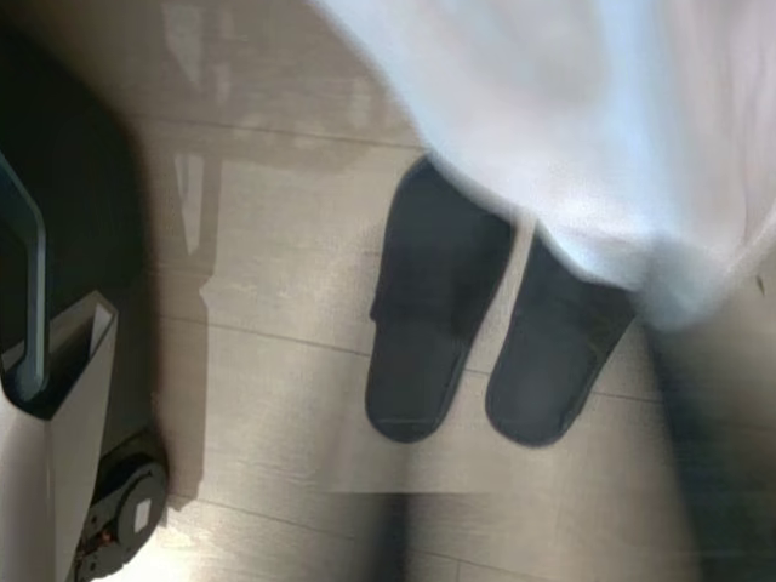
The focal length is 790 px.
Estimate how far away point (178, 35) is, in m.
0.764
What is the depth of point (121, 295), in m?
0.737
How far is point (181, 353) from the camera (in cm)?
84.0
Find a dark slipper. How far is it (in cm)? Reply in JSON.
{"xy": [446, 238], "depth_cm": 71.5}
